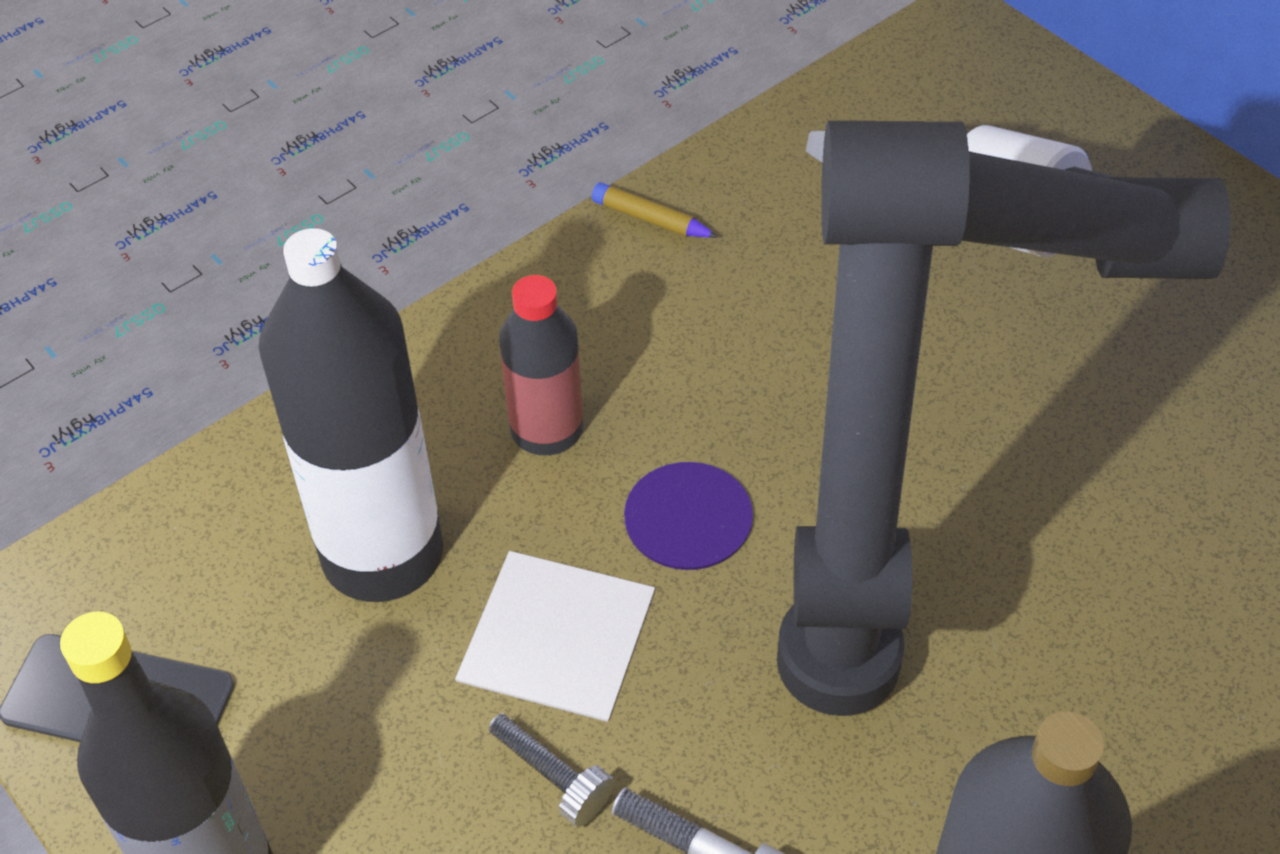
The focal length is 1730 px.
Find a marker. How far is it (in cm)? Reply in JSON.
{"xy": [649, 211], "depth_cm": 142.3}
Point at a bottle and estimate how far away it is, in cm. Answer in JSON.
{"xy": [351, 425], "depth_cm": 105.7}
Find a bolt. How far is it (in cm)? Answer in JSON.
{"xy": [675, 827], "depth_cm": 107.8}
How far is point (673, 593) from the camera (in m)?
1.21
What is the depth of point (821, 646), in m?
1.12
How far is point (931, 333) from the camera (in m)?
1.36
